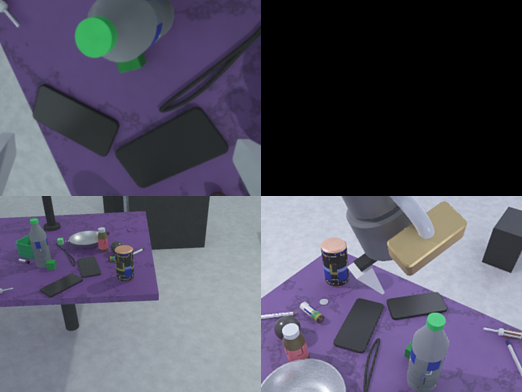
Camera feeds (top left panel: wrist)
**Let me know if the bottle near column 124, row 25 or the phone near column 172, row 148 is nearer to the fingertips.**
The bottle

